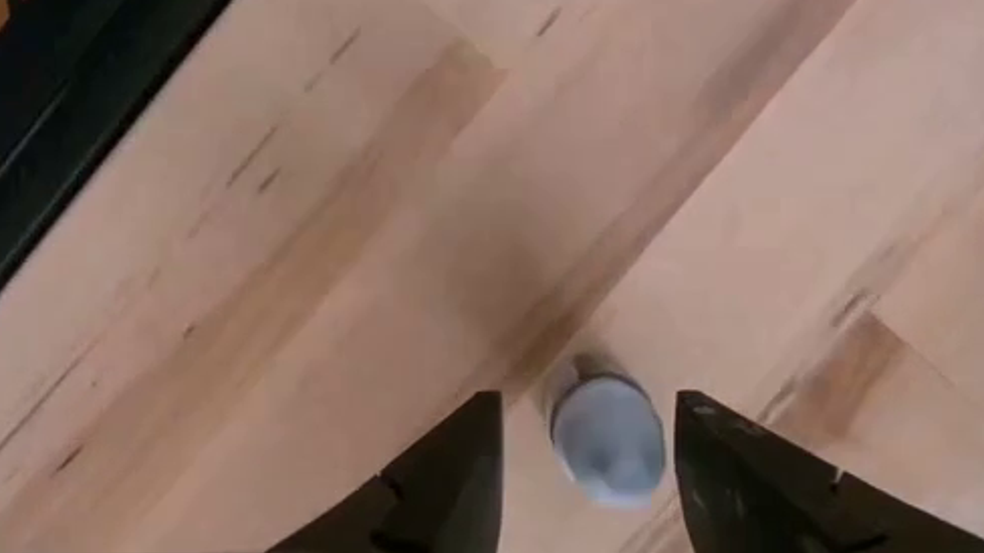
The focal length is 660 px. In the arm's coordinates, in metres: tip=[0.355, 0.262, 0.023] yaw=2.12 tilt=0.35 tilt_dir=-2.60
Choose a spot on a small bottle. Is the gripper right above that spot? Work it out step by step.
Small bottle: pixel (605, 424)
Going straight down, the gripper lands at: (587, 406)
Gap right in the picture ≈ 0.003 m
Gap up in the picture ≈ -0.003 m
Picture right, in the arm's axes = (cos(yaw), sin(yaw)) = (cos(2.12), sin(2.12)) = (-0.522, 0.853)
Picture up, in the arm's axes = (-sin(yaw), cos(yaw)) = (-0.853, -0.522)
Move = gap right · picture right + gap up · picture up = 0.003 · (-0.522, 0.853) + (-0.003) · (-0.853, -0.522) = (0.001, 0.004) m
New position = tip + move = (0.355, 0.262) + (0.001, 0.004) = (0.356, 0.266) m
Length of the move = √(0.001² + 0.004²) = 0.004 m
Lined up (within 0.02 m)? 0.004 < 0.02, so yes
